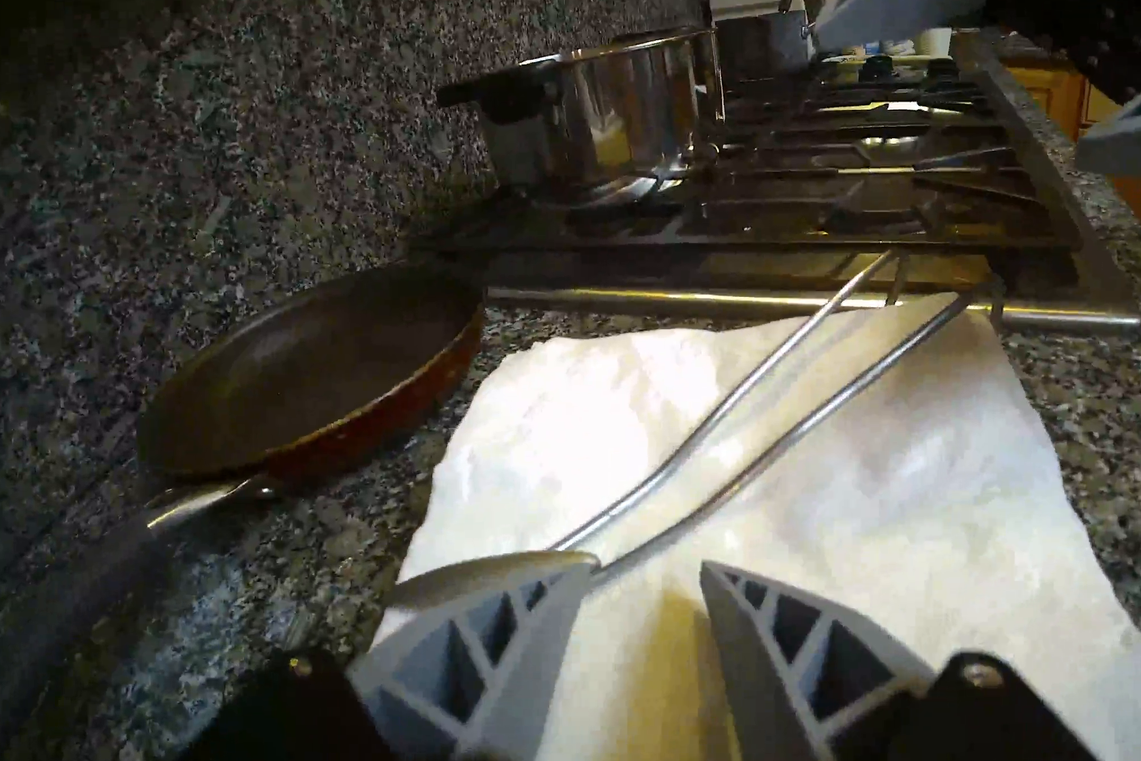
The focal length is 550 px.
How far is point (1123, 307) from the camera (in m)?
0.244
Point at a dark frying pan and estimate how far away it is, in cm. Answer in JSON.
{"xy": [299, 392], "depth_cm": 31.1}
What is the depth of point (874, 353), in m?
0.168
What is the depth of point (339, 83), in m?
0.423
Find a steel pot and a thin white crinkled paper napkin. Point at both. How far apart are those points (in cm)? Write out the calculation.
Steel pot: pixel (585, 127), depth ≈ 36.0 cm
Thin white crinkled paper napkin: pixel (922, 513), depth ≈ 12.5 cm
Offset in the image plane ≈ 24.4 cm
Depth offset = 36.0 - 12.5 = 23.5 cm
Total distance = sqrt(offset in the image plane^2 + depth offset^2) = sqrt(24.4^2 + 23.5^2) = 33.9 cm
